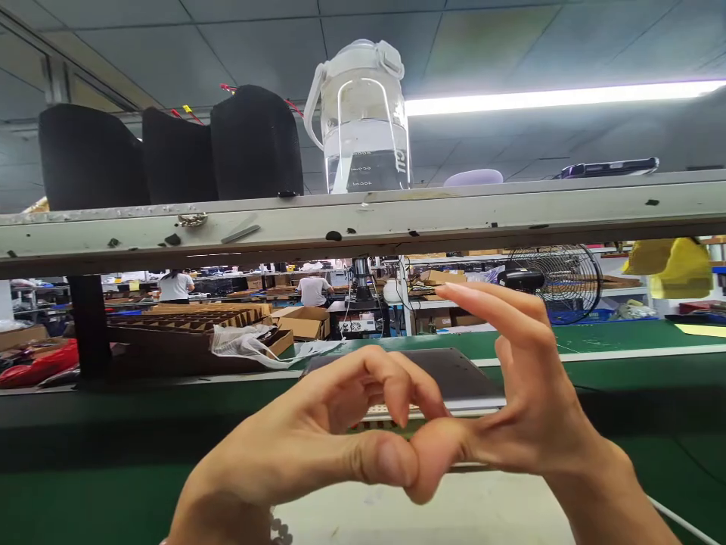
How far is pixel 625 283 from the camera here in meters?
2.528

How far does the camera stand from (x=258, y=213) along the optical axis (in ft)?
0.717

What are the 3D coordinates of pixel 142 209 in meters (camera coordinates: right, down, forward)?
(-0.203, -0.077, 0.218)

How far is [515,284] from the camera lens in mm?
1279

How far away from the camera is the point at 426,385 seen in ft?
0.405

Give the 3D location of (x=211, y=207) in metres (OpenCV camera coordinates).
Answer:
(-0.139, -0.078, 0.217)

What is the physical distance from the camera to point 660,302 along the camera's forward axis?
2.691m

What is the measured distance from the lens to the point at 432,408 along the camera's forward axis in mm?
114

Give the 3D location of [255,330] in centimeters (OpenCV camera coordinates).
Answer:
(-37.3, 26.6, 82.7)

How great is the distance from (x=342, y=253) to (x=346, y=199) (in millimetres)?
368

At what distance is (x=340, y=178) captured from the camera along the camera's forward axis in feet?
0.915

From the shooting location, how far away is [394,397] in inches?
4.07

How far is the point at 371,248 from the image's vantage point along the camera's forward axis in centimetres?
57.4
